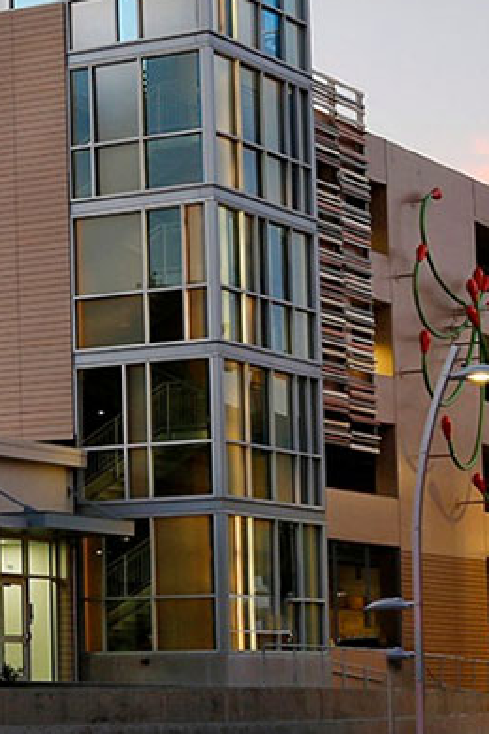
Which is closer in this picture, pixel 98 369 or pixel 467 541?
pixel 98 369

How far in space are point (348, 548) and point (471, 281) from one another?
9756 millimetres

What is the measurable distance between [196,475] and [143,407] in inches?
72.2

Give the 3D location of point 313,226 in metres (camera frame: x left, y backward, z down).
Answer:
(-1.57, -48.36, -3.21)

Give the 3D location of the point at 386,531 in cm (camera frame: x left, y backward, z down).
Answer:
(-379, -5661, 439)

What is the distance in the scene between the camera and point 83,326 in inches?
1789

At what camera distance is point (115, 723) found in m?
34.0

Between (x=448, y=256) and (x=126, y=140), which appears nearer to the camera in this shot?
(x=126, y=140)

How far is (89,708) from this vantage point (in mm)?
36606

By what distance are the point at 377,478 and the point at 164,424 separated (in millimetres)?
14246

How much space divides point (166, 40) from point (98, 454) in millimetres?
8946

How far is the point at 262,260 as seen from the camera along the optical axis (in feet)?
152

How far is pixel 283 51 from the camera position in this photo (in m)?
47.7

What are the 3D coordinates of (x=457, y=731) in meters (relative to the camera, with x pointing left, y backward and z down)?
(-4.23, -42.07, 7.20)

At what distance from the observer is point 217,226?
44.5m

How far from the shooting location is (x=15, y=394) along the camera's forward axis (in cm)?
4580

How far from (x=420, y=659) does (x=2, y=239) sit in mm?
18223

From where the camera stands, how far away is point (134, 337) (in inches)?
1771

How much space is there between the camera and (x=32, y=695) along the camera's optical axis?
3659 cm

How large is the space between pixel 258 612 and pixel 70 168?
34.1ft
